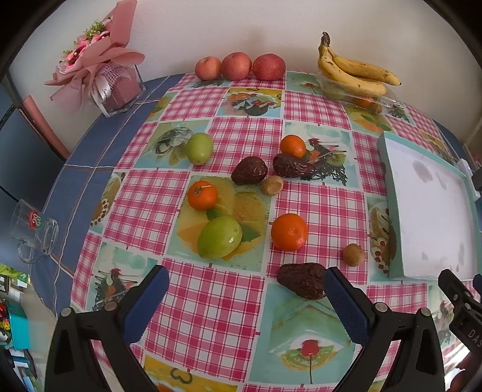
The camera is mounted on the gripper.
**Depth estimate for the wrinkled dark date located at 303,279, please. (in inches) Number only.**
6.2

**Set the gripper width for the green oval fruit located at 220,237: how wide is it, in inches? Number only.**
1.9

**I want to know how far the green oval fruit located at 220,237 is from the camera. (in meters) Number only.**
0.176

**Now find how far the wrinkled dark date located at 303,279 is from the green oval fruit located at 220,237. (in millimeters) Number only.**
89

